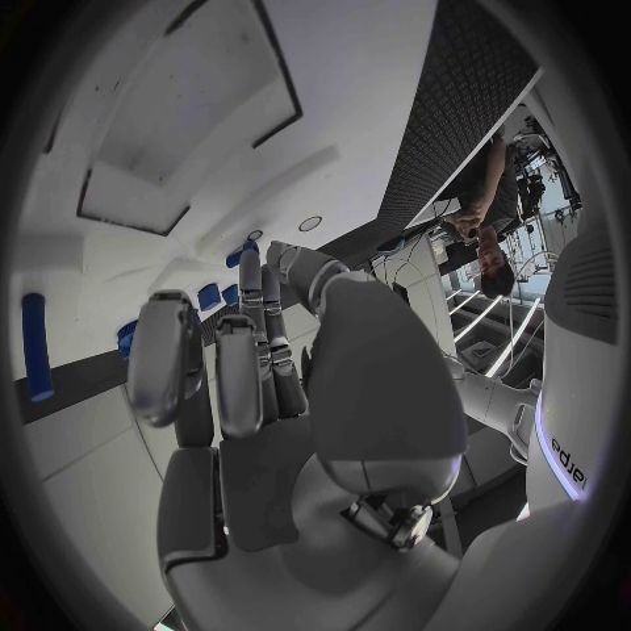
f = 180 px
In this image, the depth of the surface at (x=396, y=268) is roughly 113.4 cm.
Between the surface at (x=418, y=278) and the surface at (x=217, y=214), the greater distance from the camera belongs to the surface at (x=418, y=278).
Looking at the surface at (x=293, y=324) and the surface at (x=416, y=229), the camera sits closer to the surface at (x=416, y=229).
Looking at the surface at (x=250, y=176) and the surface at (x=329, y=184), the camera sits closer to the surface at (x=250, y=176).
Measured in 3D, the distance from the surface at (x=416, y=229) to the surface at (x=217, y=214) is 62.9 cm.
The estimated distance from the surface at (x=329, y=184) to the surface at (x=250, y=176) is 6.0 cm.
